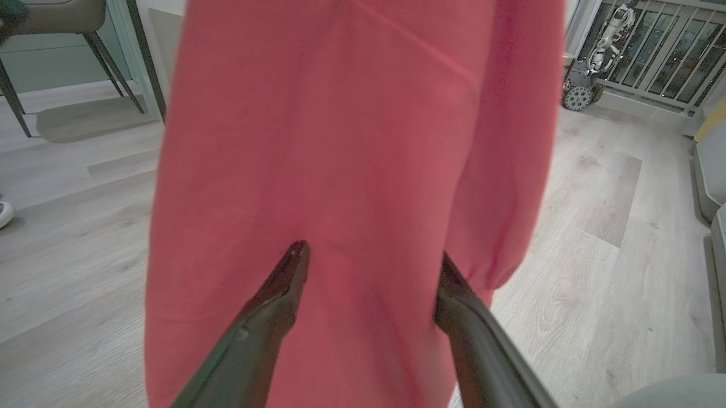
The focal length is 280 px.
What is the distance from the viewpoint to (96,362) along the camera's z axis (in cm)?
56.5

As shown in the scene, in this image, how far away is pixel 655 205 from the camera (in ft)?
4.300

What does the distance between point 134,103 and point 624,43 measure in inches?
153.79

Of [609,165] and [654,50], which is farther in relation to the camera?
[654,50]

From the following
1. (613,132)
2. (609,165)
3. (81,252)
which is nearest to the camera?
(81,252)

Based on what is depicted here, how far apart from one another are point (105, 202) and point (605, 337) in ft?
5.209

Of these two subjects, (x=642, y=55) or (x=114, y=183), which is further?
(x=642, y=55)

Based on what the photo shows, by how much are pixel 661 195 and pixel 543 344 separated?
1351mm

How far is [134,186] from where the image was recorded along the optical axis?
3.440ft

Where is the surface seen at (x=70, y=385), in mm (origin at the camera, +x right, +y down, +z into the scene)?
(-579, 358, 528)

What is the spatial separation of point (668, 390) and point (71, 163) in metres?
1.856

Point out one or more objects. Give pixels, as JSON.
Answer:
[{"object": "hanging garment", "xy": [351, 141]}]

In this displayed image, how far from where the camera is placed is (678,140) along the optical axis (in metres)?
2.212

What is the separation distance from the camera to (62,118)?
1.464m

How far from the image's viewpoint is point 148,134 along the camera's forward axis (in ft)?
4.610

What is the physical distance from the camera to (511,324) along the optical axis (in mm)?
728

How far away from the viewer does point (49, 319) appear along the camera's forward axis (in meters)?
0.623

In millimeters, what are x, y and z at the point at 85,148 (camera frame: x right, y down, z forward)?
(-1260, -256, 1250)
